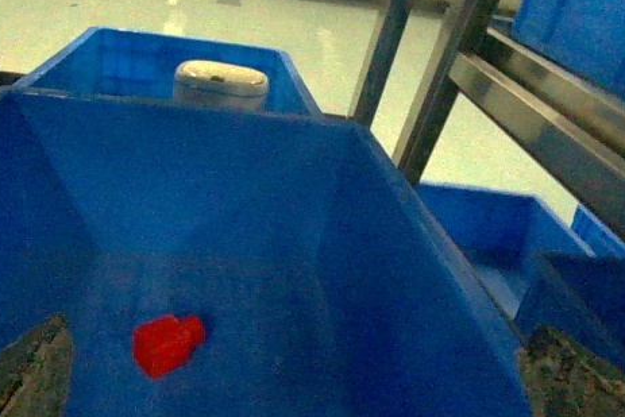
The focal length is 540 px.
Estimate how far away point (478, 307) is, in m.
0.303
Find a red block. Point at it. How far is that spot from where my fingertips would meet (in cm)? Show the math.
Where the fingertips would meet: at (297, 332), depth ≈ 10.1 cm
Red block: at (168, 344), depth ≈ 43.7 cm
Forward = object depth − fingertip depth = 43.7 − 10.1 = 33.6 cm
Right of the fingertips ≈ -7.5 cm
Down from the fingertips ≈ 8.6 cm
Straight-line distance = √(forward² + right² + down²) = √(33.6² + (-7.5)² + 8.6²) = 35.5 cm
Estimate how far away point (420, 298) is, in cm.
35.9
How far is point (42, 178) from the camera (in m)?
0.529
